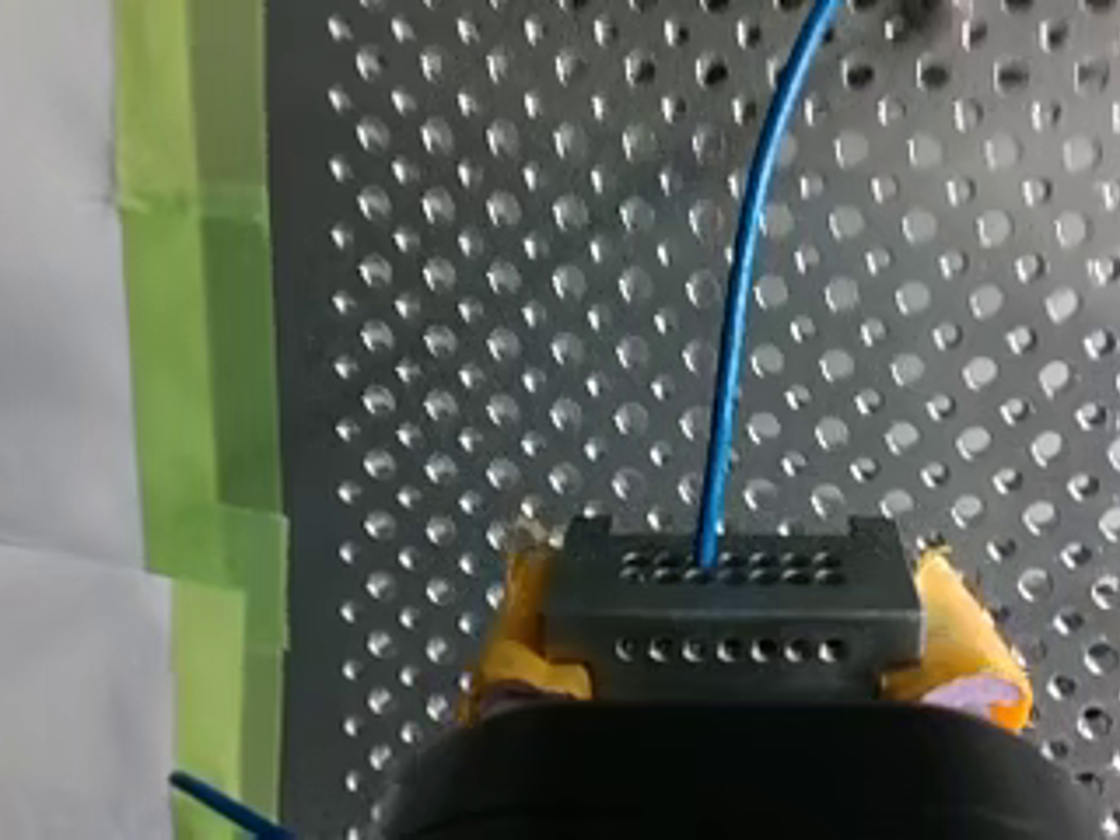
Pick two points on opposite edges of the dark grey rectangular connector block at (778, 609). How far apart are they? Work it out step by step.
Actual size: about 4.1 cm
Edge pixels: (544, 609), (918, 609)
Size in pixels = 918 - 544 = 374 px
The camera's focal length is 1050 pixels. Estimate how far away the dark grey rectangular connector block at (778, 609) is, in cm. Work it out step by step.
Distance from the camera = focal length * actual size / size in pixels = 1050 * 4.1 / 374 = 11.5 cm
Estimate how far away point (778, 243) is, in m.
0.297
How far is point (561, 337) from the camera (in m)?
0.313
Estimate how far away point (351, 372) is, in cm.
32.6
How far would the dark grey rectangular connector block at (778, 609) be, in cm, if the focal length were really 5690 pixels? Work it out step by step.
Distance from the camera = focal length * actual size / size in pixels = 5690 * 4.1 / 374 = 62.4 cm
